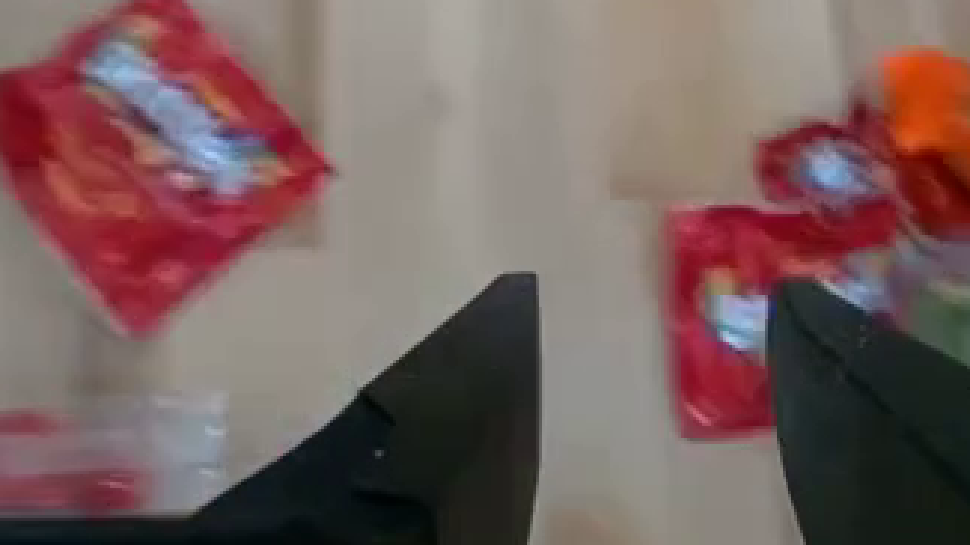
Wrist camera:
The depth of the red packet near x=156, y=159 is 27.3 centimetres.
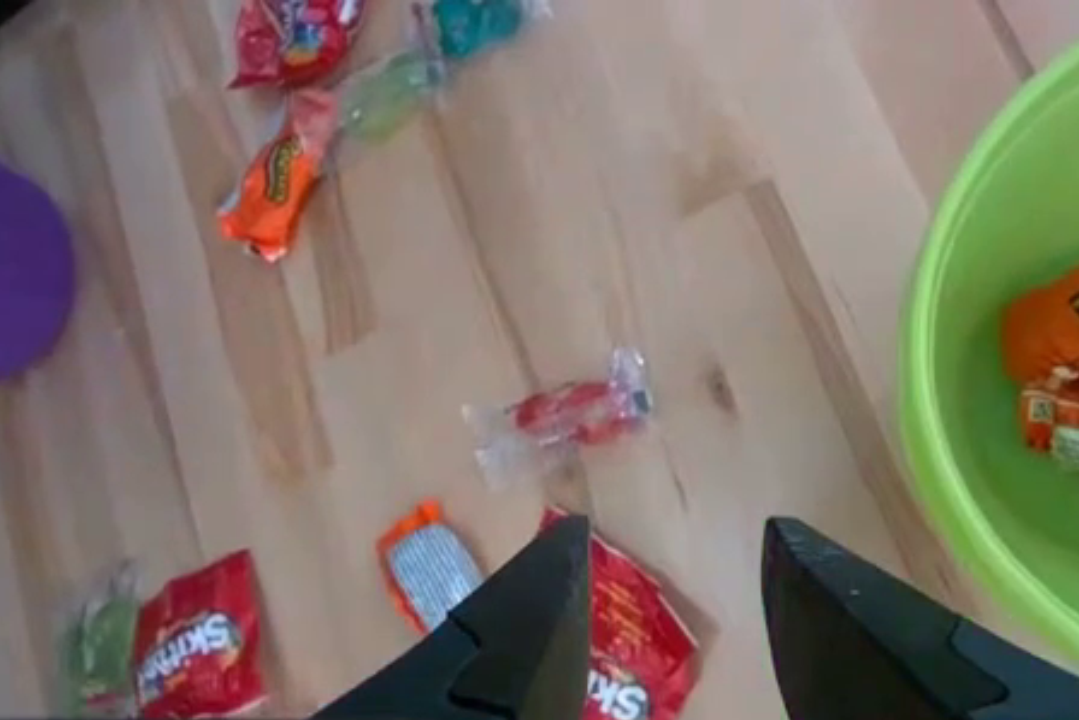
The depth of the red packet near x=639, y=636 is 28.9 centimetres.
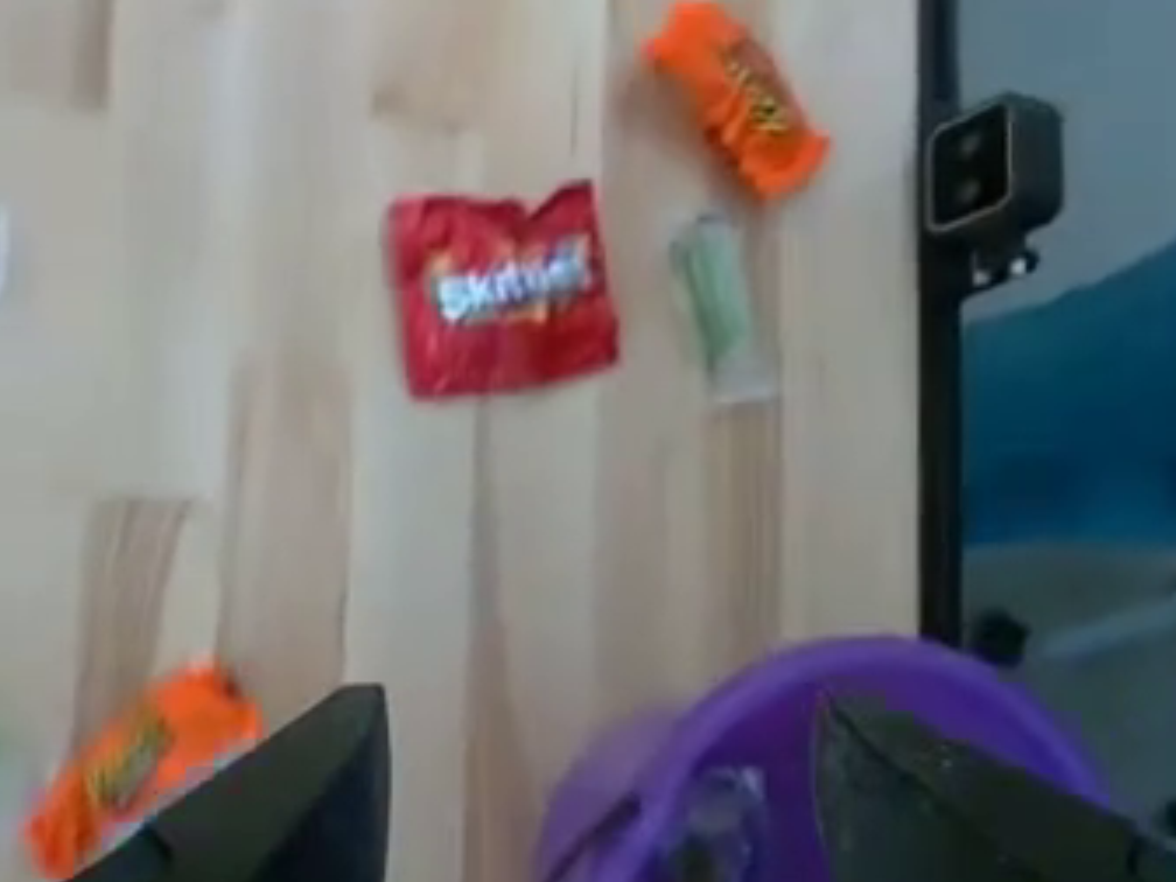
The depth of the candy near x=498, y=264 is 39.7 centimetres.
